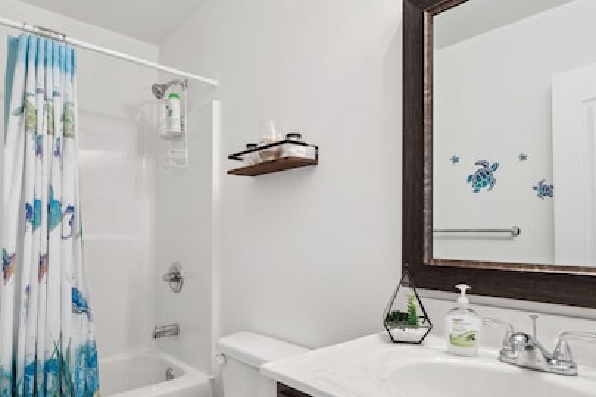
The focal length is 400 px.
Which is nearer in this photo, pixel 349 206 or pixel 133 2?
pixel 349 206

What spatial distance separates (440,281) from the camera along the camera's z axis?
1.14 metres

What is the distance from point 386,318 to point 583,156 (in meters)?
0.61

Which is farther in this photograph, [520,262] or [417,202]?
[417,202]

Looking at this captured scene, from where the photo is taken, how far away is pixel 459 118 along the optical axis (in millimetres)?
1181

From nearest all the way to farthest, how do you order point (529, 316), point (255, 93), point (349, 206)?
point (529, 316)
point (349, 206)
point (255, 93)

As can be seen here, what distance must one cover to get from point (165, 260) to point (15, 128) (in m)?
1.17

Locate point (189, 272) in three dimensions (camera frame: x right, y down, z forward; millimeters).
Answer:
(-599, 413, 2169)

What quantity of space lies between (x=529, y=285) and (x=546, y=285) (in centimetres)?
4

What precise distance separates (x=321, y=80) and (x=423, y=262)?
795mm

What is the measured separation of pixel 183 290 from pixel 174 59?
1.43 m

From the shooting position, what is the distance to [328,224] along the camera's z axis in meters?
1.49

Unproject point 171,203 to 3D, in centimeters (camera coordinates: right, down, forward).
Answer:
(-76, 4, 241)

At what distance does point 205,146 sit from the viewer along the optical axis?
6.99 feet

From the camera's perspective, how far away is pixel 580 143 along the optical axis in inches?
38.1

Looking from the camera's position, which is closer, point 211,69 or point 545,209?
point 545,209

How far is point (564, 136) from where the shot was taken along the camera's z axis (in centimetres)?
100

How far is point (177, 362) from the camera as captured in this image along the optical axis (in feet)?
6.96

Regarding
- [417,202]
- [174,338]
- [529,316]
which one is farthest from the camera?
[174,338]

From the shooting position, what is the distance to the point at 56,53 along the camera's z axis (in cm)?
160

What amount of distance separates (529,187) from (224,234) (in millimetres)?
1372

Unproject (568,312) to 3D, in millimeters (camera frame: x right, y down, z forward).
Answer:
(618, 264, 930)

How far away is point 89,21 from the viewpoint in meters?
2.44
